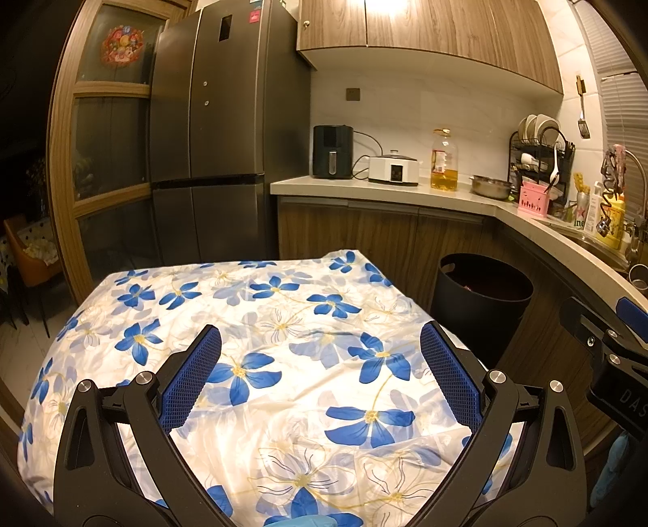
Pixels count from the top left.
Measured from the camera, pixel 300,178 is 1.275 metres away.
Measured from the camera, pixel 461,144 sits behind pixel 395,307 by 0.773 metres.
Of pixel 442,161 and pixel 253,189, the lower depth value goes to pixel 253,189.
